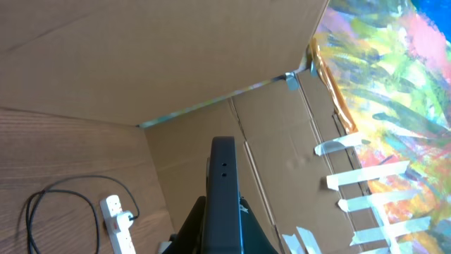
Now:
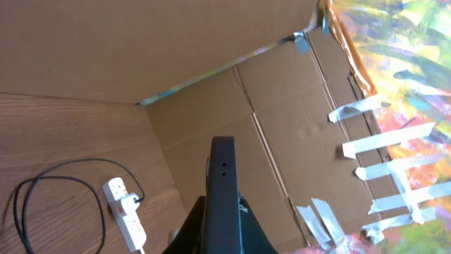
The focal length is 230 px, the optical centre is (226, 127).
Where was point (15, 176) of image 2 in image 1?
[27, 187]
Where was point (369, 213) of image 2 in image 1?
[351, 244]
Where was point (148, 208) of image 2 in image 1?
[140, 227]
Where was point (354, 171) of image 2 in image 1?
[337, 203]
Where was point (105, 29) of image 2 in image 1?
[124, 65]
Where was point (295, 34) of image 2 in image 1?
[287, 74]
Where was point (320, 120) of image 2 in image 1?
[307, 152]
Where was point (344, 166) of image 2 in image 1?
[328, 197]
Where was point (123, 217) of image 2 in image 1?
[117, 234]
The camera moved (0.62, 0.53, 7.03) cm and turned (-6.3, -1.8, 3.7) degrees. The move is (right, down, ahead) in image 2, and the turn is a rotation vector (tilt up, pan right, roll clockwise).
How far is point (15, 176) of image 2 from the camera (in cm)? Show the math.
In image 1: (27, 187)
Lens distortion: small
With the camera's turn undone = (27, 187) rotated by (6.3, 1.8, -3.7) degrees = (47, 171)
Parallax in x = 47 - 15 = 32 px
Pixels from centre = 47 - 226 = -179 px
Depth = (focal length * move right - pixels from centre * move ahead) / parallax = (230 * 0.62 - (-179) * 7.03) / 32 = (142.6 - (-1258.37)) / 32 = 1400.97 / 32 = 43.8 cm
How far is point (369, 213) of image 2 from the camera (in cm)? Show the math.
In image 1: (351, 244)
Lens distortion: small
With the camera's turn undone = (351, 244) rotated by (6.3, 1.8, -3.7) degrees = (361, 207)
Parallax in x = 361 - 369 = -8 px, too small to triangulate
Depth by eye: about 90.5 cm
